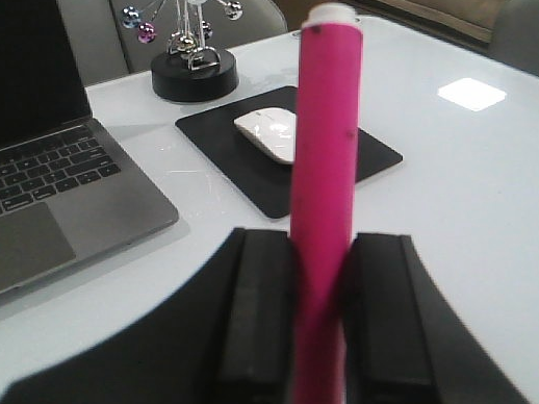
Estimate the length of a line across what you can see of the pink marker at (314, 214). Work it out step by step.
Real size ~ 1.4 cm
Endpoints: (291, 213), (351, 216)
Apparent size = sqrt((351 - 291)**2 + (216 - 213)**2) = 60 px
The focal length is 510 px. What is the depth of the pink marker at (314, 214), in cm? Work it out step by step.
Distance = focal length * real size / apparent size = 510 * 1.4 / 60 = 11.9 cm
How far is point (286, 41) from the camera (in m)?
0.784
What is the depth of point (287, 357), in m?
0.082
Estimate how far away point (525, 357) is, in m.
0.338
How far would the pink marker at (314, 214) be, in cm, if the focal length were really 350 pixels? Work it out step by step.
Distance = focal length * real size / apparent size = 350 * 1.4 / 60 = 8.2 cm
